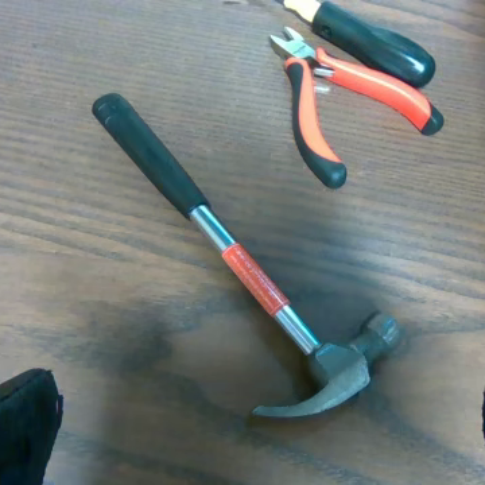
the screwdriver target offset from the jaw tips = right by 2.5 in; up by 2.4 in; forward by 7.7 in
in-plane offset from the gripper's centerline to the pliers = right by 0.8 in; up by 2.2 in
the hammer lateral side vs the fingertips = right
gripper advance to level with the hammer = 2.3 in
